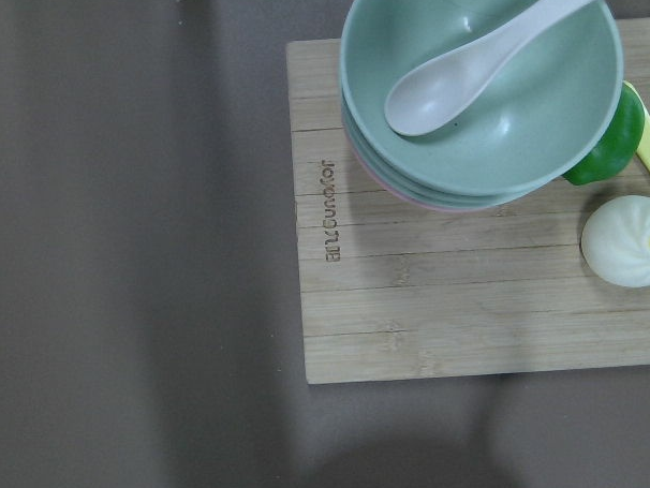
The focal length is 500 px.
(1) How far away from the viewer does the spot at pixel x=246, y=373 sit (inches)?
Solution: about 14 inches
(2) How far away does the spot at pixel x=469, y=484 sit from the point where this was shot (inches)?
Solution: about 14 inches
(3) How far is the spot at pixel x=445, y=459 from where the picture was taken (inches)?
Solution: about 14 inches
